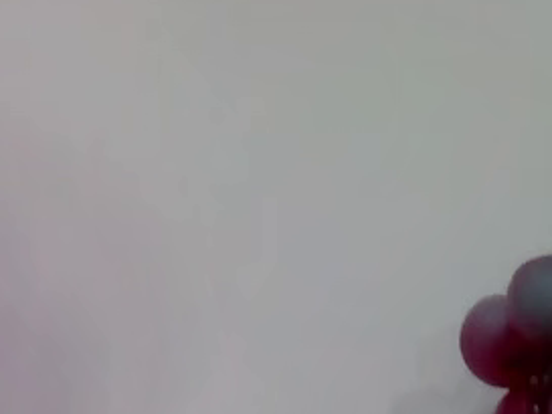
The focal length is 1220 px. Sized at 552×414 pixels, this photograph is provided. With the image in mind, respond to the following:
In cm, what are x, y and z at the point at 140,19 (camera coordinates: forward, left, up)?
(44.8, 4.9, 6.8)

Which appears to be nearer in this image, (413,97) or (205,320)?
(205,320)

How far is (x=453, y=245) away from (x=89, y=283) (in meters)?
0.094

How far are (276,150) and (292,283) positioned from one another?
0.218 ft

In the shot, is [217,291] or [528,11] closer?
[217,291]

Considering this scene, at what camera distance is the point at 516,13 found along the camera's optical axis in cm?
45.0

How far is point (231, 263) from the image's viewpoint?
31.8cm

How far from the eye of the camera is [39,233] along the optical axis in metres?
0.331

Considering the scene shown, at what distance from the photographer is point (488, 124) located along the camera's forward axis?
37.9cm

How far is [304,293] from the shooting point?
1.006 feet

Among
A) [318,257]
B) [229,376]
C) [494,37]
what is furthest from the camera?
[494,37]

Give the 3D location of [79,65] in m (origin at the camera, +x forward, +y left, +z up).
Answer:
(0.415, 0.065, 0.048)

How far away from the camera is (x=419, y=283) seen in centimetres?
30.9

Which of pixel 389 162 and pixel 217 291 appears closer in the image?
pixel 217 291

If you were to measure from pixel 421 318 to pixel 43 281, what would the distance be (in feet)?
0.307

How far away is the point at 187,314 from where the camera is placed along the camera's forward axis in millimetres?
301

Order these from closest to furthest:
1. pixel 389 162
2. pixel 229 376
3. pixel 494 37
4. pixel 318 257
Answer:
pixel 229 376 < pixel 318 257 < pixel 389 162 < pixel 494 37

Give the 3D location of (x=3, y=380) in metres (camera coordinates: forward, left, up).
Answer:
(0.282, 0.059, -0.038)

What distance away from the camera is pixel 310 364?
0.933 ft

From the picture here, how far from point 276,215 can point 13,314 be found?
0.243ft

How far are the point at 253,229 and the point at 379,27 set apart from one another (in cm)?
13.8

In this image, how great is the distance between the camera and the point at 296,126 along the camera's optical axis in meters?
0.379

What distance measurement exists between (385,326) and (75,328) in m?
0.073
